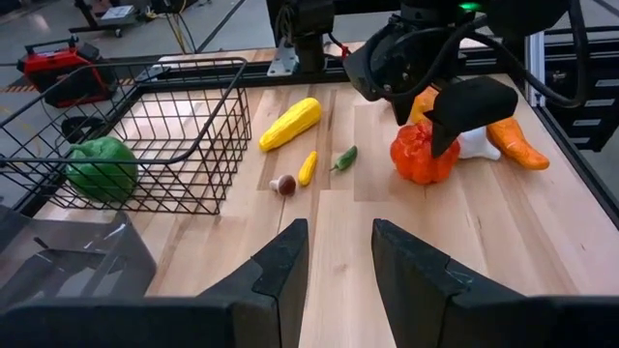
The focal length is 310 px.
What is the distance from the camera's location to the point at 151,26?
11.401 ft

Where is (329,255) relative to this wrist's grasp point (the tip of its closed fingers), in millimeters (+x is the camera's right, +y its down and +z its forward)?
(8, 67, 233)

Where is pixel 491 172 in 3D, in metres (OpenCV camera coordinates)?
(0.230, -0.006, 0.398)

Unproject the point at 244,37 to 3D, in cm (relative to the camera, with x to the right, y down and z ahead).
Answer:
(-65.9, -135.3, 301.8)

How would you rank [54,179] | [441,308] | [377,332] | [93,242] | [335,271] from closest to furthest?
[441,308] → [377,332] → [335,271] → [93,242] → [54,179]

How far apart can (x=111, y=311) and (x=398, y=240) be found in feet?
0.23

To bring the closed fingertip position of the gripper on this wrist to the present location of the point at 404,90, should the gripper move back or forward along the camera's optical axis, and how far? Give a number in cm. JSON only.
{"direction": "forward", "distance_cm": 19.7}

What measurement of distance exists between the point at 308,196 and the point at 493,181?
0.23m

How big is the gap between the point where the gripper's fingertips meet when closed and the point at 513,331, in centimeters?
7.0

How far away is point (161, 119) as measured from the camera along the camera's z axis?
578 mm

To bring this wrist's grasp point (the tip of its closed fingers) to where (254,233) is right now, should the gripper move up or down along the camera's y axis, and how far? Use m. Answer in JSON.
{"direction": "down", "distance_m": 0.049}

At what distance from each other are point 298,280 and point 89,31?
4456 mm

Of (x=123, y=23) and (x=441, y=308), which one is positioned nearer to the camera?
(x=441, y=308)

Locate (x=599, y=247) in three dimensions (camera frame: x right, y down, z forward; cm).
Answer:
(28.9, 7.2, 31.2)

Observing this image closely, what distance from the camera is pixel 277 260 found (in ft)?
0.24

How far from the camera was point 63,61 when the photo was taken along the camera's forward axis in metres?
2.29

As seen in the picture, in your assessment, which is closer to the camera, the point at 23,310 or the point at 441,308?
the point at 23,310

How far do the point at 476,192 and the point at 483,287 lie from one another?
35.9cm

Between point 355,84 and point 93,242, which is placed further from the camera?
point 93,242

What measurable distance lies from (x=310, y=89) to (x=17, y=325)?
590mm

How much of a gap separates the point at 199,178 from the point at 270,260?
41.0 centimetres

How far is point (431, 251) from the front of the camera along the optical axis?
7.9 cm

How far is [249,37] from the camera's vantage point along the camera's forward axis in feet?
9.86

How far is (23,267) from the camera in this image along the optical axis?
1.224 ft

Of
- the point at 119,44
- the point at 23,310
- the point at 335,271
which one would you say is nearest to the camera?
the point at 23,310

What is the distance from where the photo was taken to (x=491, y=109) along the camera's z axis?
0.26m

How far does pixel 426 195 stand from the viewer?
38.6 cm
